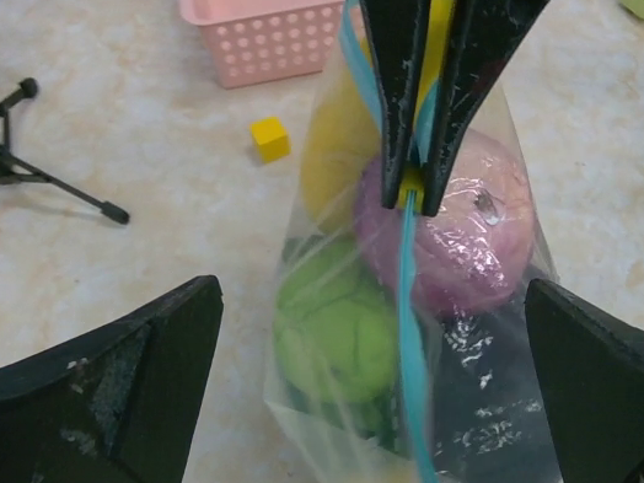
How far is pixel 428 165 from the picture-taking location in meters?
0.155

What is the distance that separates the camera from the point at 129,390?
0.098 metres

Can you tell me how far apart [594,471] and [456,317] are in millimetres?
90

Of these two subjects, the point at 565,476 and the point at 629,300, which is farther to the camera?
the point at 629,300

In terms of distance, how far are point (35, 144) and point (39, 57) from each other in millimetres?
116

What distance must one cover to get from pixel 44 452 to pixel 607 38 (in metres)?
0.591

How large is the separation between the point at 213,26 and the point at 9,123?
19.7cm

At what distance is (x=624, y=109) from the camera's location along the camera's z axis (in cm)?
46.0

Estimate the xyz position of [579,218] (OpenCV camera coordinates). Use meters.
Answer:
(0.207, -0.019, 0.410)

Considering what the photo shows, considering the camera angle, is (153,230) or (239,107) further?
(239,107)

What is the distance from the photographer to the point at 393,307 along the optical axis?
0.182m

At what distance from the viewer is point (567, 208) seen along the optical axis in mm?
415

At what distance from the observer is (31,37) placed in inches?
22.15

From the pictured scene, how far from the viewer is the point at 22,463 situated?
7.0 cm

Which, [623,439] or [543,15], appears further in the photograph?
[543,15]

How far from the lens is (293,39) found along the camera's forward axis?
0.465 m

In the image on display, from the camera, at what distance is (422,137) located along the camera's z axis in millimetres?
155

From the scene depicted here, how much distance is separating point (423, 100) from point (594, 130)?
37.7 centimetres

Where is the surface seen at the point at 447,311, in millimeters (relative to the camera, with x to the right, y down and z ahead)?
(44, 24, 183)

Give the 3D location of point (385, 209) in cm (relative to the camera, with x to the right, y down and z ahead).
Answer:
(2.2, -1.1, 18.2)

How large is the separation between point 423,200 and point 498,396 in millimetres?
74

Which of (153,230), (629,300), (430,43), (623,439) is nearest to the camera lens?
(623,439)

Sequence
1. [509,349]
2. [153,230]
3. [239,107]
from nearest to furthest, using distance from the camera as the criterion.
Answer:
[509,349] < [153,230] < [239,107]
